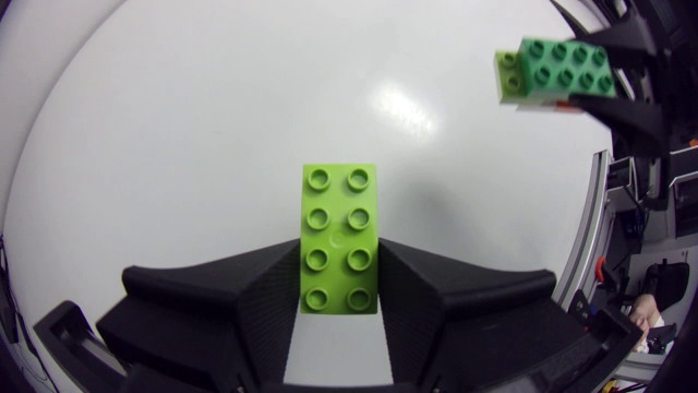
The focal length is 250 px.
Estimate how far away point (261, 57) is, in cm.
23.7
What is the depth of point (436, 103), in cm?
24.7
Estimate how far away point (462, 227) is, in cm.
22.4
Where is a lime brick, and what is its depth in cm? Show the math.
Pixel: (339, 237)
Edge pixels: (300, 239), (377, 239)
Apparent span = 377 − 300 = 77 px
Real span ≈ 3.1 cm
Distance = focal length × real span / apparent span = 250 × 3.1 / 77 = 10.1 cm
